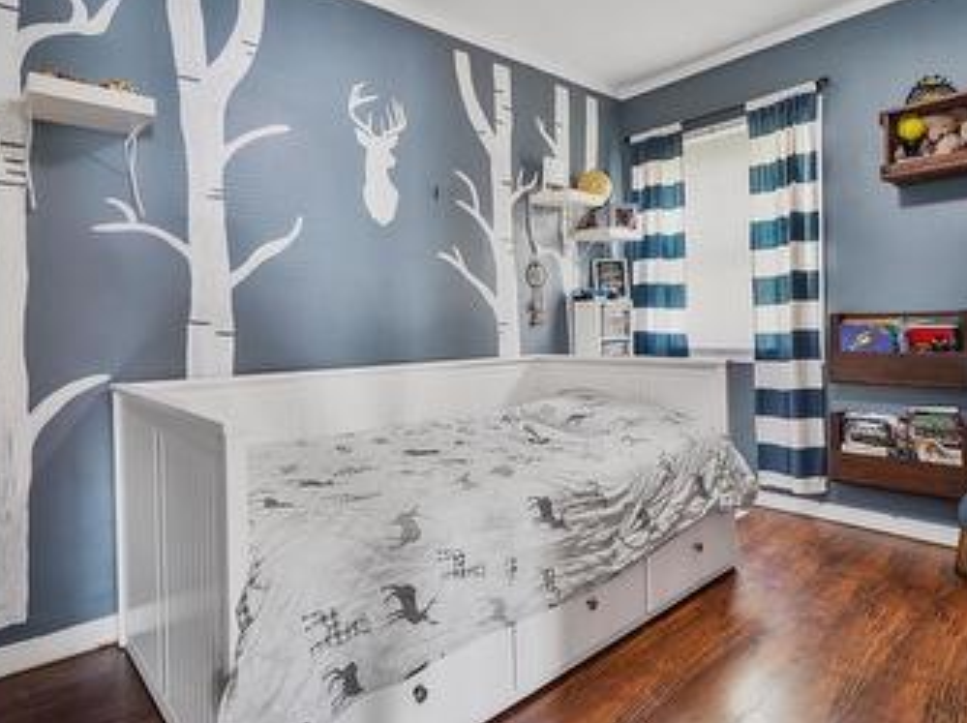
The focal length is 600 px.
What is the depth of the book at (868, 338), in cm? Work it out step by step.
Edges: (836, 336), (900, 337)
Physical span ≈ 28.5 cm
Apparent span = √((900 - 836)² + (337 - 336)²) = 64 px
Depth = focal length · physical span / apparent span = 600 · 28.5 / 64 = 267.2 cm
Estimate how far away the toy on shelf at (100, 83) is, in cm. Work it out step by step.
Edges: (39, 72), (137, 87)
Physical span ≈ 29.8 cm
Apparent span = √((137 - 39)² + (87 - 72)²) = 99 px
Depth = focal length · physical span / apparent span = 600 · 29.8 / 99 = 180.6 cm
